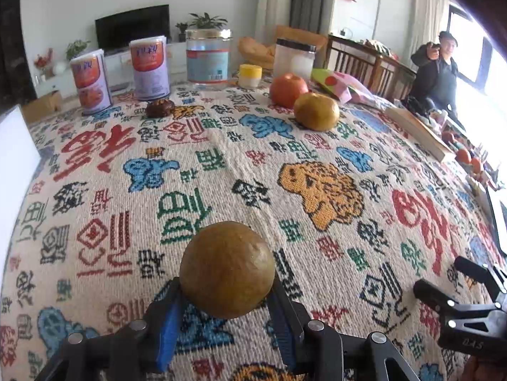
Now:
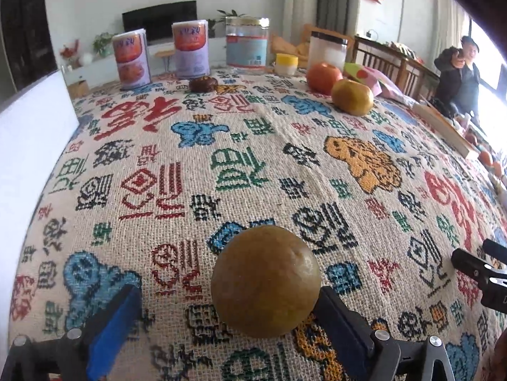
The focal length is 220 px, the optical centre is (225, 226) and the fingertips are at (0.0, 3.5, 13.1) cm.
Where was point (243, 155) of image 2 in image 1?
[190, 199]
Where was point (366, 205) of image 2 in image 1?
[318, 246]
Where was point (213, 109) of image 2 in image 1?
[166, 140]
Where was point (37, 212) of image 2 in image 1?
[9, 262]
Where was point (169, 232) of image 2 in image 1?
[119, 290]
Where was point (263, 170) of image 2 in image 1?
[208, 217]
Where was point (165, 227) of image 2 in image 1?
[116, 285]
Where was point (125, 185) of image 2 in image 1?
[80, 238]
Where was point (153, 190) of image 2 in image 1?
[104, 245]
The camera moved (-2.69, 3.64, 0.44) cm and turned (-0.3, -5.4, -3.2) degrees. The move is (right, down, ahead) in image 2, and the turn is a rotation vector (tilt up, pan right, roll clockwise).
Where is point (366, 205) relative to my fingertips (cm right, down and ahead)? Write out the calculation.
Same point in image 1: (318, 246)
Lens distortion: too large to triangulate
Estimated depth ≈ 15.1 cm
Right of the camera ≈ 11.5 cm
Down from the camera ≈ -1.7 cm
Offset = (right, down, depth) - fingertips = (11.5, -1.7, 15.1) - (0.0, 3.5, 13.1) = (11.5, -5.2, 2.0) cm
Between the fingers? no
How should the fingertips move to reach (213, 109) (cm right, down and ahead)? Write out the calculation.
Same point in image 1: (166, 140)
Lens distortion: too large to triangulate
Estimated depth ≈ 24.4 cm
Right of the camera ≈ -1.4 cm
Down from the camera ≈ -14.5 cm
Offset = (right, down, depth) - fingertips = (-1.4, -14.5, 24.4) - (0.0, 3.5, 13.1) = (-1.4, -18.0, 11.3) cm
Between the fingers? no
